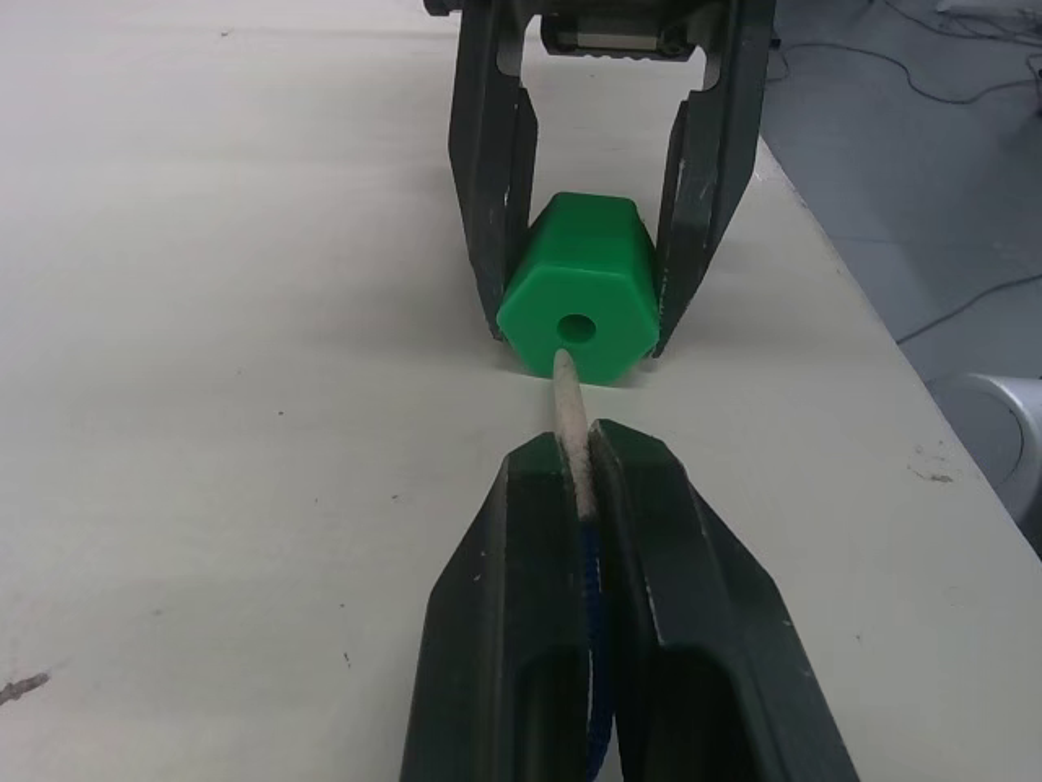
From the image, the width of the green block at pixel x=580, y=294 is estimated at 0.029 meters.
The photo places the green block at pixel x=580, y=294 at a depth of 0.119 meters.
